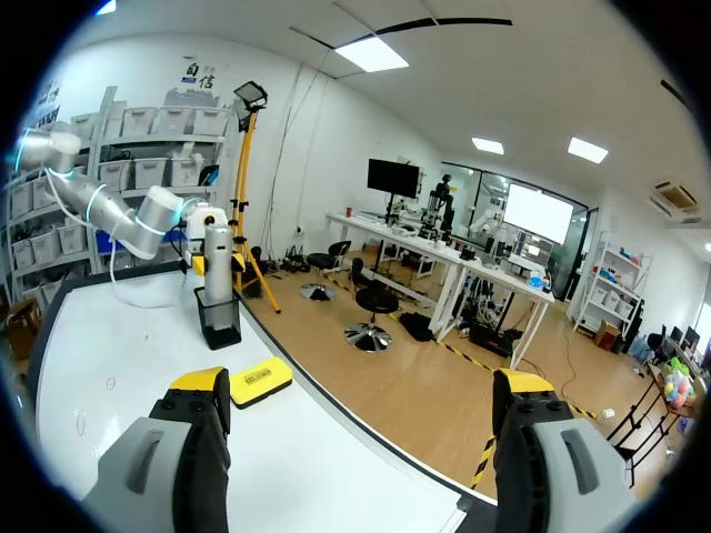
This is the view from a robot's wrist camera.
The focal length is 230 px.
**What's the distance to pixel (453, 94) from the camera position?**
About 7.4 ft

**Give the 3D distance separating pixel (301, 87) and the holder near (220, 317).**
About 9.8 ft

**What depth does the camera see the holder near (220, 317) at?**
About 1.2 ft

**Is the eraser near (258, 380) more remote from the camera than pixel (301, 87)?**
Nope

